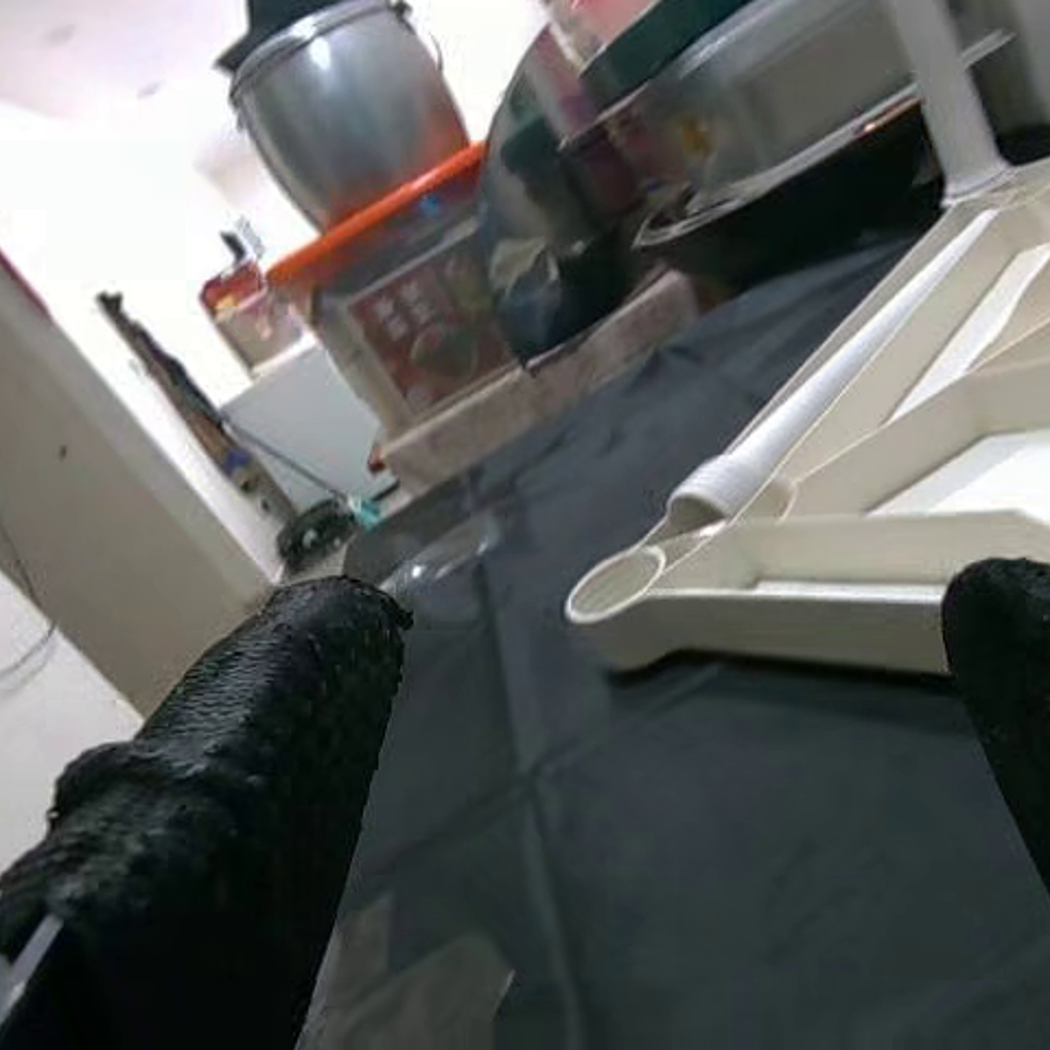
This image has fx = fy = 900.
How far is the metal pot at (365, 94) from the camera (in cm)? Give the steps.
Real size ~ 26.6 cm
Edge pixels: (262, 154), (430, 57)
Apparent size = sqrt((430 - 262)**2 + (154 - 57)**2) = 194 px
Distance = focal length * real size / apparent size = 900 * 26.6 / 194 = 123.4 cm
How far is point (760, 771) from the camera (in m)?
0.329
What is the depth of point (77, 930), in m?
0.053
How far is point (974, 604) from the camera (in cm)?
9.4
